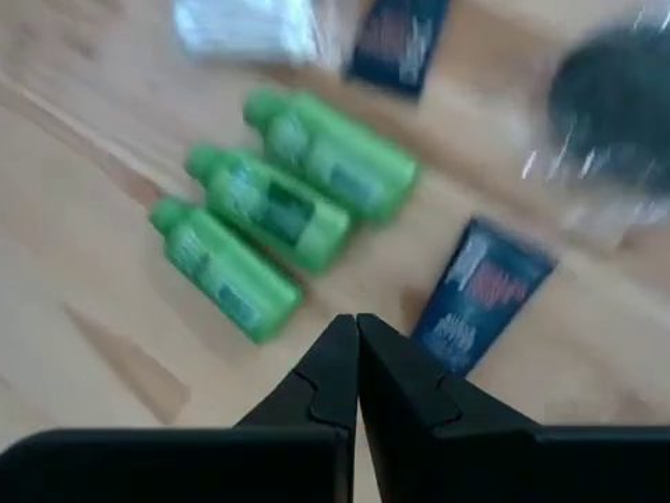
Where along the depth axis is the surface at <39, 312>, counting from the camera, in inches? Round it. The surface at <39, 312> sits about 12 inches away.
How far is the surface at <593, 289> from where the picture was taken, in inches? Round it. About 9 inches from the camera.
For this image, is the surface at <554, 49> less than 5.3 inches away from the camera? no
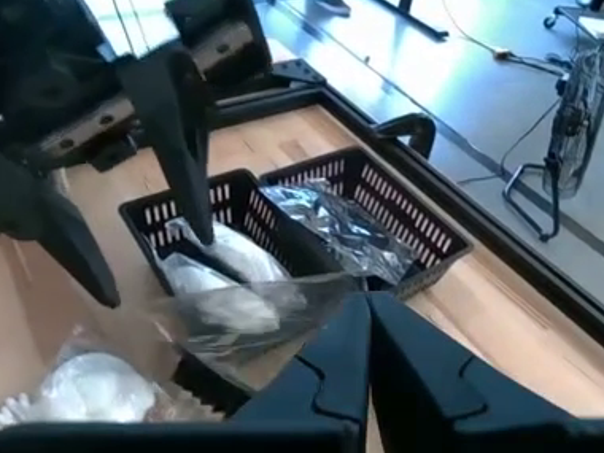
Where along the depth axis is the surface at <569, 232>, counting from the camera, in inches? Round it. The surface at <569, 232> sits about 73 inches away.
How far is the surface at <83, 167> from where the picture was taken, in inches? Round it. About 20 inches from the camera.
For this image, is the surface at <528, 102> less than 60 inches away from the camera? no
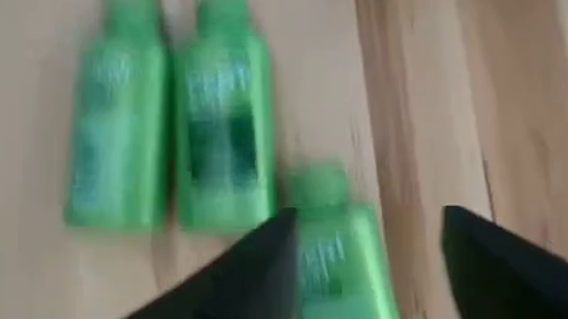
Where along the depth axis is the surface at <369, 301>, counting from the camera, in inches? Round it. The surface at <369, 301> sits about 6 inches away.
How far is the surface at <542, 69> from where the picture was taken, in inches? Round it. About 7 inches from the camera.
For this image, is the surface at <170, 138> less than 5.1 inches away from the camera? no
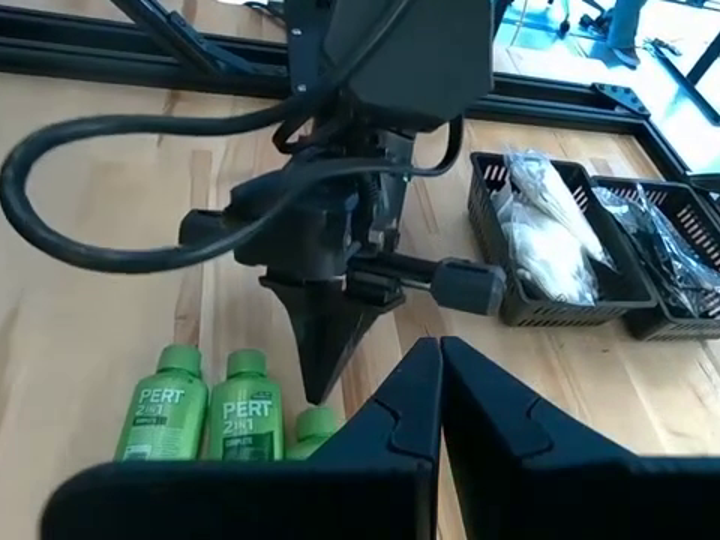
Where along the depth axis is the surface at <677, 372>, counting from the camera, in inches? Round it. The surface at <677, 372> sits about 14 inches away.
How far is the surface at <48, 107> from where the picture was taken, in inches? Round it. About 17 inches from the camera.
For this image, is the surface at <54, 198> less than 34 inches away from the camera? yes
